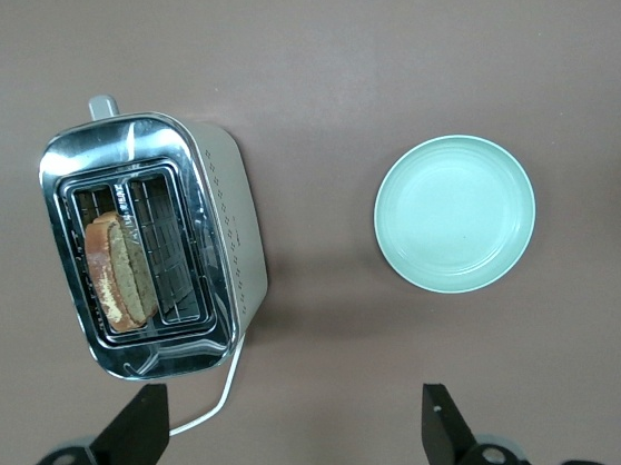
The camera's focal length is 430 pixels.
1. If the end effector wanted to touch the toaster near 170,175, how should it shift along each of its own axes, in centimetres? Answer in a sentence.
In the end effector's own frame, reaching the toaster near 170,175 takes a move of 12.5 centimetres to the left, 9.1 centimetres up and 22.3 centimetres forward.
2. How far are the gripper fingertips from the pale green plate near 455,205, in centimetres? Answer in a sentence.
Measured from the fingertips, the pale green plate near 455,205 is 43.3 centimetres away.
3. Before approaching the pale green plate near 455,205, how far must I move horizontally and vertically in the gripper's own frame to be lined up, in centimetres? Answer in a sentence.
In the tool frame, pointing the fingers straight at the pale green plate near 455,205 calls for a shift of 17.7 centimetres to the right and 5.9 centimetres up.
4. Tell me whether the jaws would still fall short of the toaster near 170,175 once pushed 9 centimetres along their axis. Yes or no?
yes
